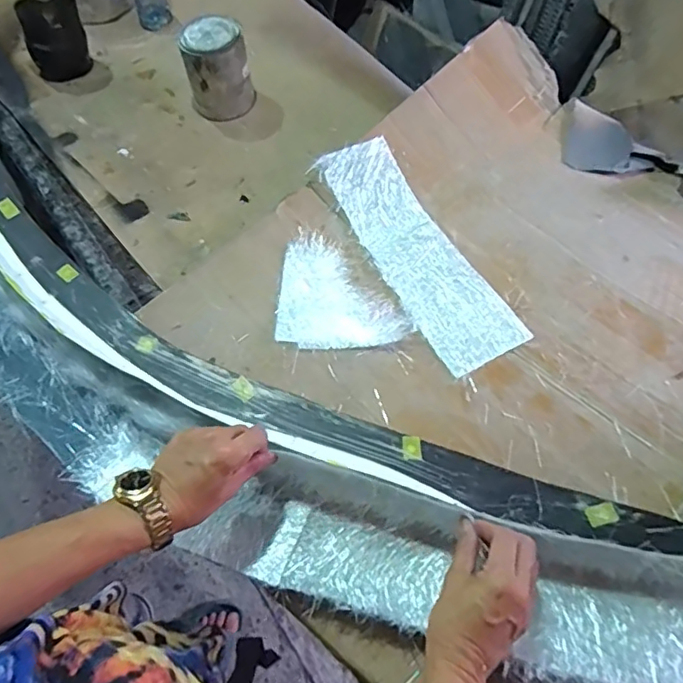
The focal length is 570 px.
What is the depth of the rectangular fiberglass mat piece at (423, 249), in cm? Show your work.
Edge pixels: (336, 151), (493, 360)
Real size ≈ 36.4 cm
Size in pixels = sqrt((493 - 336)^2 + (360 - 151)^2) = 261 px
Depth = focal length * real size / size in pixels = 570 * 36.4 / 261 = 79.5 cm
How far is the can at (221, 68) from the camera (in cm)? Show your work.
Edge pixels: (203, 16), (231, 121)
Real size ≈ 17.8 cm
Size in pixels = sqrt((231 - 203)^2 + (121 - 16)^2) = 109 px
Depth = focal length * real size / size in pixels = 570 * 17.8 / 109 = 93.1 cm
